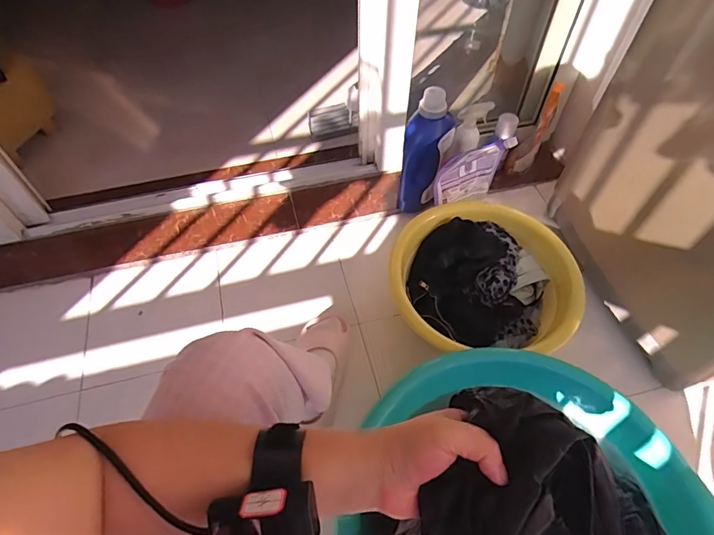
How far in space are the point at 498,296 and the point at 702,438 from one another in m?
0.459

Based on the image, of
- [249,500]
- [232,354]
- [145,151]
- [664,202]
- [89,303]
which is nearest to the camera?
[249,500]

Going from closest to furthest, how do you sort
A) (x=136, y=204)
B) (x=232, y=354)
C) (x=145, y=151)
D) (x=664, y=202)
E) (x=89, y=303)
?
(x=232, y=354), (x=664, y=202), (x=89, y=303), (x=136, y=204), (x=145, y=151)

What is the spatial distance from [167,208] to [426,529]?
3.523 feet

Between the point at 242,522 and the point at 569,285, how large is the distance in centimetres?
83.5

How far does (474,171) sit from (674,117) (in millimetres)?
432

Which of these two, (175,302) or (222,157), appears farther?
(222,157)

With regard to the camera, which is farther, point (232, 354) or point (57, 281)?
point (57, 281)

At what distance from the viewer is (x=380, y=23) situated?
3.064 ft

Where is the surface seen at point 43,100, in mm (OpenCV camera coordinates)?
(-874, -468, 1199)

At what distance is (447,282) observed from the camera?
948 mm

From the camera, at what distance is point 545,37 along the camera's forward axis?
3.498 ft

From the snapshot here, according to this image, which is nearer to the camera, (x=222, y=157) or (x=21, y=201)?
(x=21, y=201)

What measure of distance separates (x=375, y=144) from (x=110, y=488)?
40.73 inches

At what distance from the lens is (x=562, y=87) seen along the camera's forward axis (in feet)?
3.598

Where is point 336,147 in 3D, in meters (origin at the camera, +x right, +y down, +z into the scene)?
(-0.063, -0.367, 1.326)

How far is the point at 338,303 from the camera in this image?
105.5 cm

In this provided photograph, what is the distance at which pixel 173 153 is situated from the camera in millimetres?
1279

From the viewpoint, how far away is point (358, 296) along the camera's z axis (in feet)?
3.509

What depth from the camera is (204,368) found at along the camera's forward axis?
0.444 m

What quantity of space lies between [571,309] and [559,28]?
68.0 cm

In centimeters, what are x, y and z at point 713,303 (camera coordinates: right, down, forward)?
(63.1, 6.3, 79.5)

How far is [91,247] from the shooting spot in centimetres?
116.2
